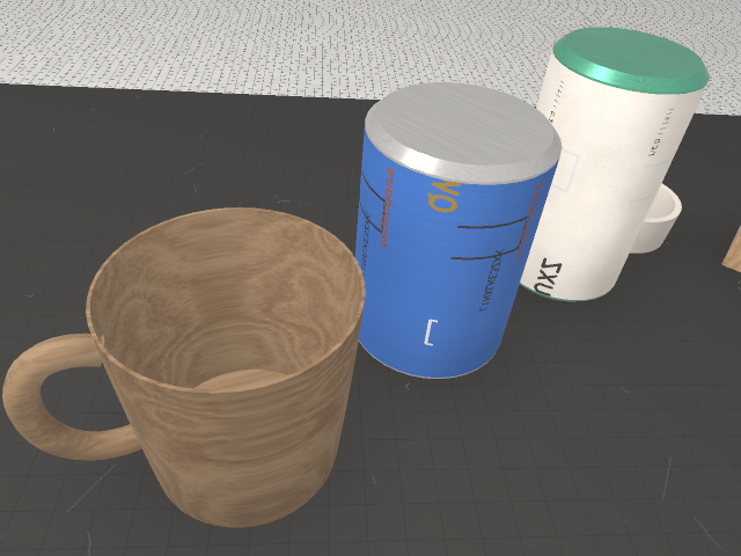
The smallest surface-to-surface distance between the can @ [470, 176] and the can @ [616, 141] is 23 mm.
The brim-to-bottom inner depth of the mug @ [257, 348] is 82 mm.
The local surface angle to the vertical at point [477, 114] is 90 deg.
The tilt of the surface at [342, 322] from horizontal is 86 deg.
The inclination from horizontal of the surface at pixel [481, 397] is 0 deg.
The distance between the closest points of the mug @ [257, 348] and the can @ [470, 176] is 25 mm.
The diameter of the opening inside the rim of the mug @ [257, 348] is 80 mm.
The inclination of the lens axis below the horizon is 41 deg.
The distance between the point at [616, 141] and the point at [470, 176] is 91 mm.
